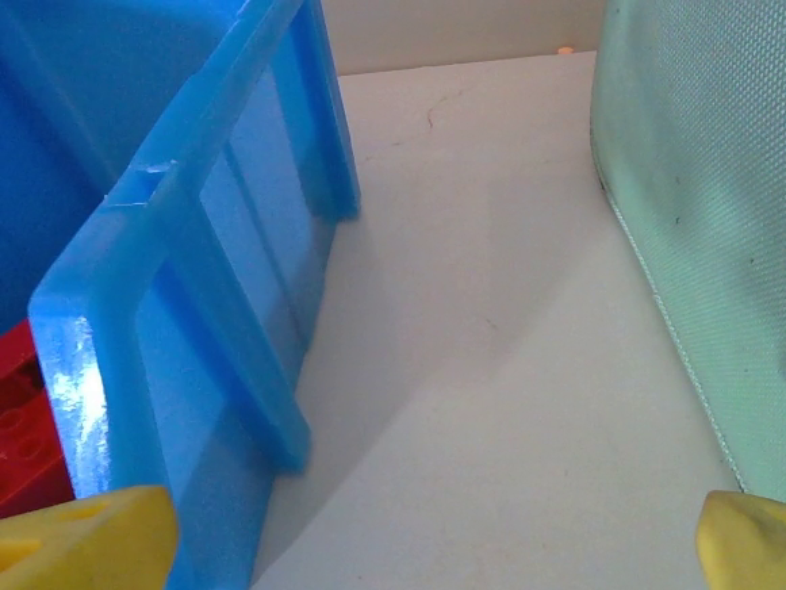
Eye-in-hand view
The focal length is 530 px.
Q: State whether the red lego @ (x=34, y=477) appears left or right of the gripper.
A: left
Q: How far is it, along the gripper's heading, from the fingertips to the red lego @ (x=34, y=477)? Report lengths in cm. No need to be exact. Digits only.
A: 6
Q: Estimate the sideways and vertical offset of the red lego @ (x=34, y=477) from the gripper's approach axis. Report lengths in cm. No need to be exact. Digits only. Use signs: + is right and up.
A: [-13, -4]
